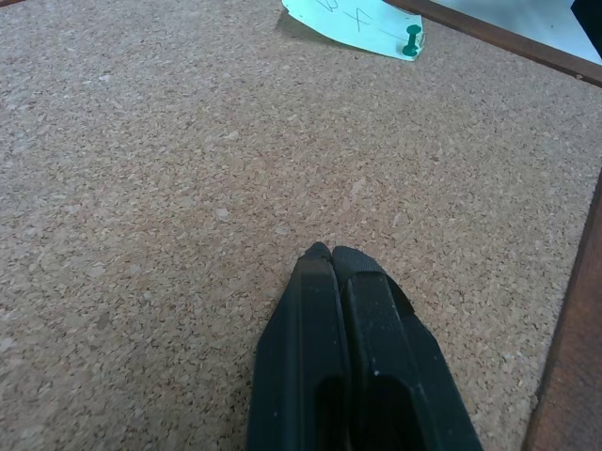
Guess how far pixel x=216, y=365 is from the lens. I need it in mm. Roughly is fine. ~89 mm
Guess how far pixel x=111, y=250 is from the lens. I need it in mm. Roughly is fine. ~103 mm
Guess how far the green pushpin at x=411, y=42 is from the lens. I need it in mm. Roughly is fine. ~181 mm
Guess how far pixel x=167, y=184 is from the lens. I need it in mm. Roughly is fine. ~119 mm
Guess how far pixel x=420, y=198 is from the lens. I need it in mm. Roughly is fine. ~127 mm
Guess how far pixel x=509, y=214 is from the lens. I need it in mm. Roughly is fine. ~127 mm
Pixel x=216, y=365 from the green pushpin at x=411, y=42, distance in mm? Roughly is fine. ~172 mm
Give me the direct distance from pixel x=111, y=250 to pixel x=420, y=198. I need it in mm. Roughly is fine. ~98 mm
